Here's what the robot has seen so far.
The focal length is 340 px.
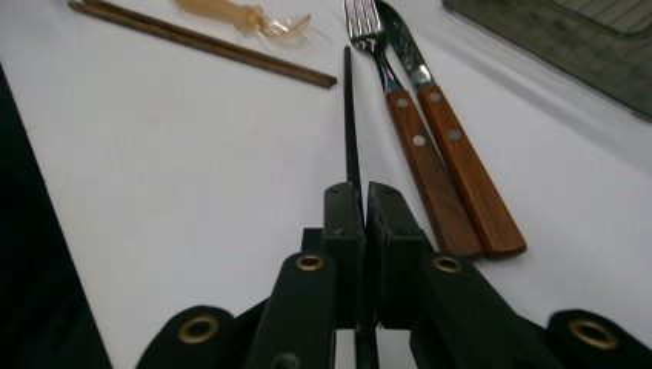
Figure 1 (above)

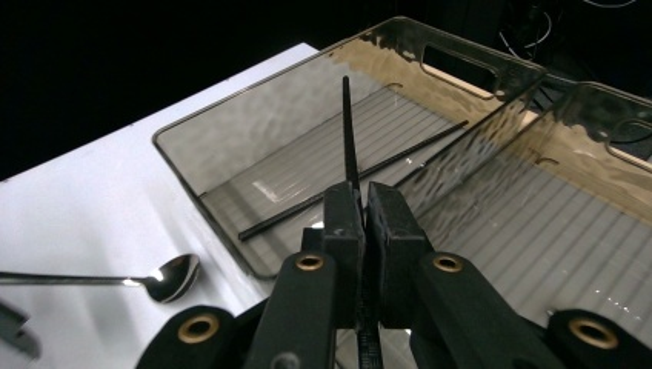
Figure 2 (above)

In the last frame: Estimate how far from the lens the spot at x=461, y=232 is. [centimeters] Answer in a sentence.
In camera coordinates, the spot at x=461, y=232 has a depth of 25.0 centimetres.
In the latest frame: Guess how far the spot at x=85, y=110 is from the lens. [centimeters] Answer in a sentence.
The spot at x=85, y=110 lies at roughly 47.2 centimetres from the camera.
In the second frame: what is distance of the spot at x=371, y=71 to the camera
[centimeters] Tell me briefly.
The depth of the spot at x=371, y=71 is 35.8 centimetres.
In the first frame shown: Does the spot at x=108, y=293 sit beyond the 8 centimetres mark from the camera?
Yes.
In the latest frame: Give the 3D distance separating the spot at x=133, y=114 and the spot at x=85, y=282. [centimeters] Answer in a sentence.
The distance of the spot at x=133, y=114 from the spot at x=85, y=282 is about 34.7 centimetres.
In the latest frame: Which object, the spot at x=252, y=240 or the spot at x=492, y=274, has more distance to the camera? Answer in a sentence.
Between the spot at x=252, y=240 and the spot at x=492, y=274, the object deeper in the scene is the spot at x=252, y=240.
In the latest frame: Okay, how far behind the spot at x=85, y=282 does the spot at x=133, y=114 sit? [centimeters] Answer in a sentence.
The depth of the spot at x=133, y=114 exceeds that of the spot at x=85, y=282 by 27.0 centimetres.
